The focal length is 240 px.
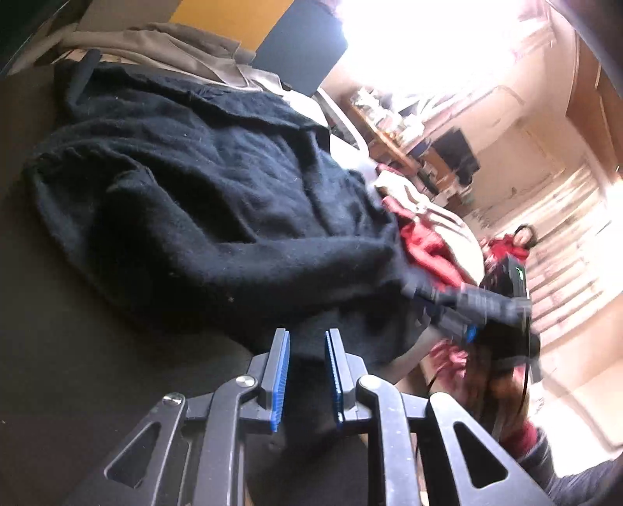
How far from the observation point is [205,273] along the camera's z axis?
127 mm

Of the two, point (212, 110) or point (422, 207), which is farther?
point (422, 207)

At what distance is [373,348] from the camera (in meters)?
0.227

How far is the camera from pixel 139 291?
0.135 m

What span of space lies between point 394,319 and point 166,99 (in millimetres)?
368

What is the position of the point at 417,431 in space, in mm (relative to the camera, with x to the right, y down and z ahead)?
(39, 56, 64)

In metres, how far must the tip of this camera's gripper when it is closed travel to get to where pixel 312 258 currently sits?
0.071

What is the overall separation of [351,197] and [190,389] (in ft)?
1.063

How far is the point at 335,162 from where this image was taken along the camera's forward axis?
37.6cm

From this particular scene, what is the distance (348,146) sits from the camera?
2.080ft

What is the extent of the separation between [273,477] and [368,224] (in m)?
0.336

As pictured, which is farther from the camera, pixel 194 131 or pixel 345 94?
pixel 345 94

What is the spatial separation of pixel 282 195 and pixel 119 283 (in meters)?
0.184

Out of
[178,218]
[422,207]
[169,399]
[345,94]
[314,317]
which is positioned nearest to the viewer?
[169,399]

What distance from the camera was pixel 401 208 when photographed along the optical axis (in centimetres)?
55.7

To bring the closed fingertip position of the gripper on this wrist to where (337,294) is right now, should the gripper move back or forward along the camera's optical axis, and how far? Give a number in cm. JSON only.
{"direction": "forward", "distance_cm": 7.9}

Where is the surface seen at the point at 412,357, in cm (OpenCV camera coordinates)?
(15.2, 12.4, 30.8)

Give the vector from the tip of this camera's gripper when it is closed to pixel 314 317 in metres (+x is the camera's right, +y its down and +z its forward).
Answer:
(0.007, 0.004, 0.070)

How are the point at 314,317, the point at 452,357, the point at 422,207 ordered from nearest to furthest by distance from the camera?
the point at 314,317
the point at 422,207
the point at 452,357

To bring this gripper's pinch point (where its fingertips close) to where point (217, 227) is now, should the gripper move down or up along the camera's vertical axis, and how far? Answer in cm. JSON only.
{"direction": "up", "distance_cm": 7.1}

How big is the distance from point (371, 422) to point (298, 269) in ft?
0.404

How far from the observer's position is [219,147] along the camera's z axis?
23.6 cm

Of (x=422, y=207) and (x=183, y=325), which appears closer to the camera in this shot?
(x=183, y=325)

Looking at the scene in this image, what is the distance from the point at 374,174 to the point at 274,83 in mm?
499

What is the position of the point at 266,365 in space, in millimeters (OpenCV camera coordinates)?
(-16, 36, 88)

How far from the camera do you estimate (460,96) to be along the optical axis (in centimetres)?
119.2

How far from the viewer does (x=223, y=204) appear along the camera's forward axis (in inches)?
7.12
